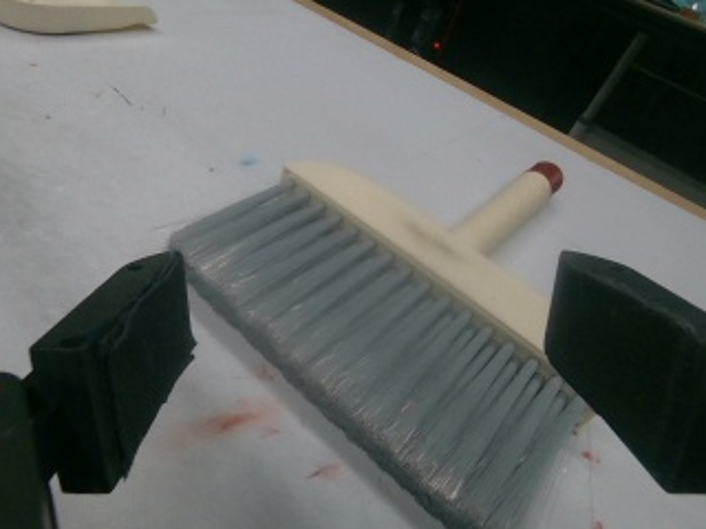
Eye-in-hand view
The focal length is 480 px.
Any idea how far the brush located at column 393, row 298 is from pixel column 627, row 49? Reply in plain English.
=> The brush located at column 393, row 298 and pixel column 627, row 49 are 157.6 cm apart.
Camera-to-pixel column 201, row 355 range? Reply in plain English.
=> The camera is separated from pixel column 201, row 355 by 15.9 cm.
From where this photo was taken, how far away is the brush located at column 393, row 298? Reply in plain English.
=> The depth of the brush located at column 393, row 298 is 18.5 cm.
